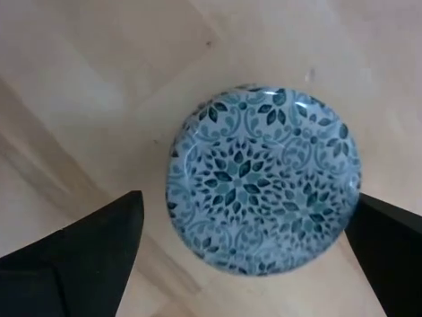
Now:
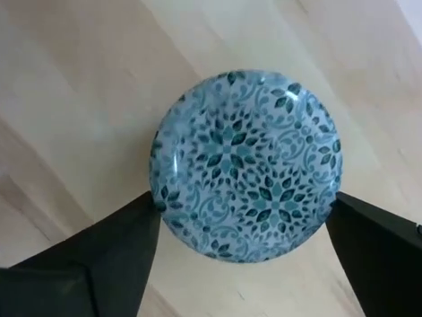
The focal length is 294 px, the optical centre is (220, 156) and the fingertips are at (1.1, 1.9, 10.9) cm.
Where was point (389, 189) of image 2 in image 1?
[390, 122]
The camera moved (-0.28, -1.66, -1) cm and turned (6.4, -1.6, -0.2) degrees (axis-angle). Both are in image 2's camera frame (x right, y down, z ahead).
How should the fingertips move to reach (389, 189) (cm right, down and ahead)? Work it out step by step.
Match in image 1: (390, 122)
Lens distortion: small
Without the rotation = (390, 122) rotated by (-6.4, 1.6, 0.2) degrees = (400, 155)
Disparity in y = 155 − 189 = -34 px
Pixels from centre = 155 − 156 = -1 px
Depth = (focal length × move down − pixels from centre × move ahead) / disparity = (294 × (-1.66) − (-1) × (-1)) / (-34) = (-488.04 − 1) / (-34) = -489.04 / (-34) = 14.4 cm
Right of the camera = (x − centre x) × depth / focal length = (389 − 220) × 14.4 / 294 = 8.3 cm
Down from the camera = (y − centre y) × depth / focal length = (189 − 156) × 14.4 / 294 = 1.6 cm
From the fingertips = (right, down, depth) − fingertips = (8.3, 1.6, 14.4) − (1.1, 1.9, 10.9) = (7.2, -0.3, 3.5) cm
Is that point where the fingertips would close? no
